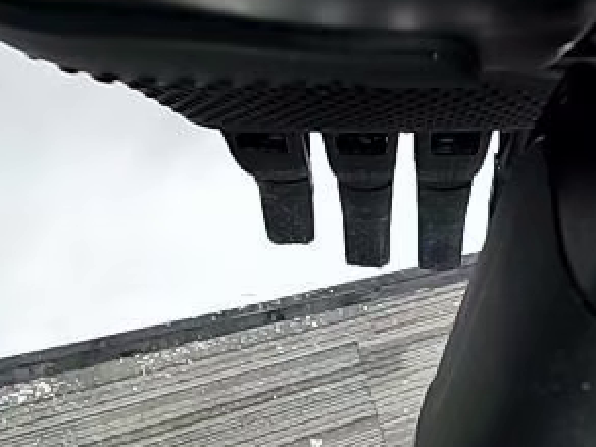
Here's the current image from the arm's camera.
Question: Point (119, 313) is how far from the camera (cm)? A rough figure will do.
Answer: 56cm

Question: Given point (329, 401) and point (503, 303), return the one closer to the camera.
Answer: Point (503, 303)

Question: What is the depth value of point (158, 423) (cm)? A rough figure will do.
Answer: 55cm

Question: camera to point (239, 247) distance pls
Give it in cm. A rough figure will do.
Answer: 55cm

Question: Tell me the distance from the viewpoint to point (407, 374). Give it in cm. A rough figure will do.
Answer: 58cm

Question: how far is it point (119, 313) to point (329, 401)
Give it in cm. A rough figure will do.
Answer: 20cm

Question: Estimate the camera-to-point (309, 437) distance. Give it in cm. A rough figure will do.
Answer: 56cm

